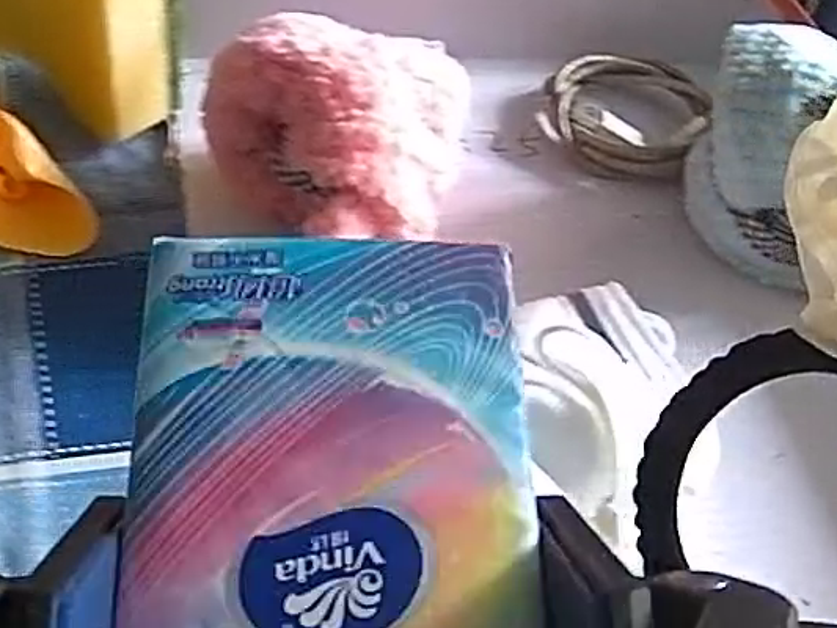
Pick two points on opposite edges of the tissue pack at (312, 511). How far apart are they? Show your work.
True size ≈ 4.8 cm
Endpoints: (126, 511), (536, 511)
Apparent size = 536 - 126 = 410 px
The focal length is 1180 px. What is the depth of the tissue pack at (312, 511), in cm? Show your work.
Depth = focal length * true size / apparent size = 1180 * 4.8 / 410 = 13.8 cm
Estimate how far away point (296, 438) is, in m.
0.140
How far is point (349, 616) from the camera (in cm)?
12.7
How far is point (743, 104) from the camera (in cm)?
32.8
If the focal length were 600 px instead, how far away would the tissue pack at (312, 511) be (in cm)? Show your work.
Depth = focal length * true size / apparent size = 600 * 4.8 / 410 = 7.0 cm
